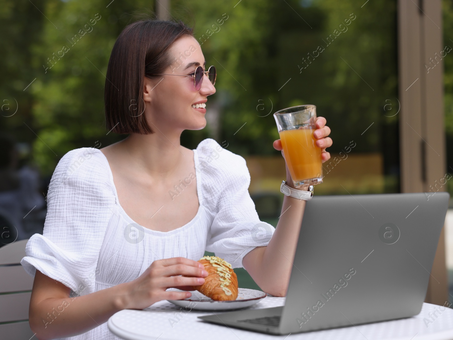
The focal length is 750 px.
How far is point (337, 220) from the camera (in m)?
1.060
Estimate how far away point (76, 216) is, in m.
1.462
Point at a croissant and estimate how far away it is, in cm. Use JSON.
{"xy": [218, 280], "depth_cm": 128.5}
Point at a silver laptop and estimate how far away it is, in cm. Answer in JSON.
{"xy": [355, 263], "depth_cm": 109.3}
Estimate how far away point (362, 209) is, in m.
1.065
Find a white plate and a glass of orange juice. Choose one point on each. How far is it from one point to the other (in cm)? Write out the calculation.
White plate: at (215, 305), depth ≈ 125.5 cm
Glass of orange juice: at (300, 143), depth ≈ 135.6 cm
Difference in the image plane ≈ 31.4 cm
Depth difference = 135.6 − 125.5 = 10.1 cm
Total distance = √(difference in the image plane² + depth difference²) = √(31.4² + 10.1²) = 33.0 cm
